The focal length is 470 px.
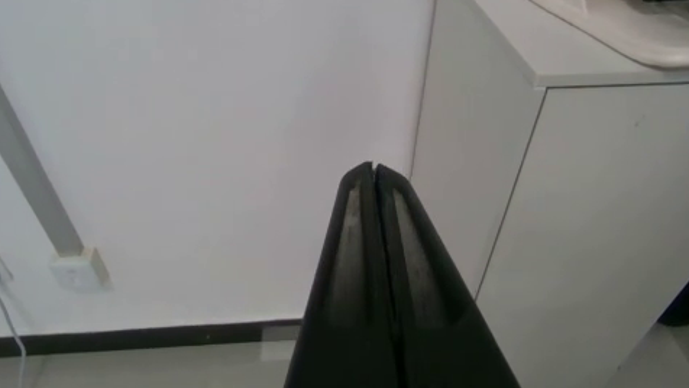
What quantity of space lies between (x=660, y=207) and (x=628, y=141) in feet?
0.373

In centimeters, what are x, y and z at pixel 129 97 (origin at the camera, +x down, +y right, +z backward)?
(-13.9, -31.3, -67.5)

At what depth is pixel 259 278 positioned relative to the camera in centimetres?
96.6

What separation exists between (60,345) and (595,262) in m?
1.087

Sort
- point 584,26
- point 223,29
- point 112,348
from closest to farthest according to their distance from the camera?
point 584,26
point 223,29
point 112,348

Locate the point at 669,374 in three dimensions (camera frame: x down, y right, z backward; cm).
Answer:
(35.7, 64.1, -93.0)

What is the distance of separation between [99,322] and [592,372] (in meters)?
0.963

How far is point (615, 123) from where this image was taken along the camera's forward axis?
396 millimetres

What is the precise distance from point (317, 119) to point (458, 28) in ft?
0.862

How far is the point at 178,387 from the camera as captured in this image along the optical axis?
1022 mm

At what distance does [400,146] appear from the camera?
781 mm

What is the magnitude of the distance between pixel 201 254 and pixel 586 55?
733 mm

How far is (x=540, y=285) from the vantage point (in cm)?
54.2

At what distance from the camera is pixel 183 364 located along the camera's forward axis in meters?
1.056

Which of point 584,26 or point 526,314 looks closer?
point 584,26

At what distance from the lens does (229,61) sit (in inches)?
25.86

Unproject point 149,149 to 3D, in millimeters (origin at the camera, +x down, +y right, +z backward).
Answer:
(-69, -308, -734)

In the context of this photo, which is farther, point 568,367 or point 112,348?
point 112,348

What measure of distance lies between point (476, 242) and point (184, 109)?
458 millimetres

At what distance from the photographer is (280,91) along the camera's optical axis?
694 millimetres

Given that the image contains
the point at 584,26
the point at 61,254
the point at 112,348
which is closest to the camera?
the point at 584,26

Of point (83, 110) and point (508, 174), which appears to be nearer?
point (508, 174)

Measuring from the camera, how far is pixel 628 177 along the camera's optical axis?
440 mm
